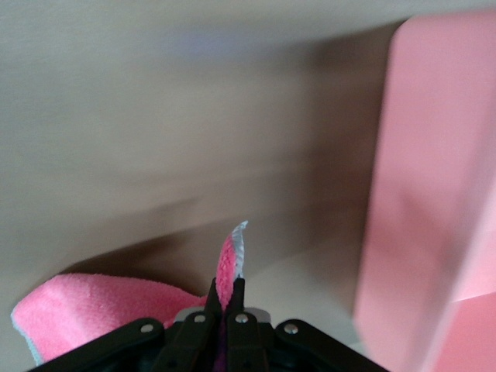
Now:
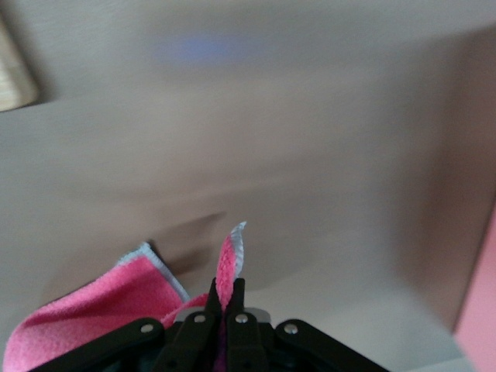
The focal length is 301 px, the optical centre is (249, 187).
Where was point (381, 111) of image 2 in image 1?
[249, 108]
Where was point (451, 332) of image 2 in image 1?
[350, 318]
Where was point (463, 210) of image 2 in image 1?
[342, 203]
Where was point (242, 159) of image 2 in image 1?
[118, 146]
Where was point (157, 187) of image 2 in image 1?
[36, 169]
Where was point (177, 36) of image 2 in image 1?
[36, 27]
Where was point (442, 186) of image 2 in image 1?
[319, 180]
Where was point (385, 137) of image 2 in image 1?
[256, 132]
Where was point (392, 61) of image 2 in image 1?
[252, 63]
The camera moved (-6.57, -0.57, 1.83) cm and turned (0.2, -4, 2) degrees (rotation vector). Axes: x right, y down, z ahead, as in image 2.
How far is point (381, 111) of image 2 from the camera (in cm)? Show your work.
Same point in image 1: (249, 108)
Lens distortion: small
With the camera's turn undone = (249, 108) rotated by (-0.2, 4, -2) degrees = (267, 109)
Disparity in x = 267 − 381 = -114 px
Pixels from centre = 267 − 249 = 18 px
Depth = (focal length × move right − pixels from centre × move ahead) / disparity = (301 × (-6.57) − 18 × 1.83) / (-114) = (-1977.57 − 32.94) / (-114) = -2010.51 / (-114) = 17.6 cm
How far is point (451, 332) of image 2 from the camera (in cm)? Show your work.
Same point in image 1: (350, 318)
Lens distortion: small
With the camera's turn undone = (350, 318) rotated by (-0.2, 4, -2) degrees = (379, 319)
Disparity in x = 379 − 451 = -72 px
Pixels from centre = 379 − 249 = 130 px
Depth = (focal length × move right − pixels from centre × move ahead) / disparity = (301 × (-6.57) − 130 × 1.83) / (-72) = (-1977.57 − 237.9) / (-72) = -2215.47 / (-72) = 30.8 cm
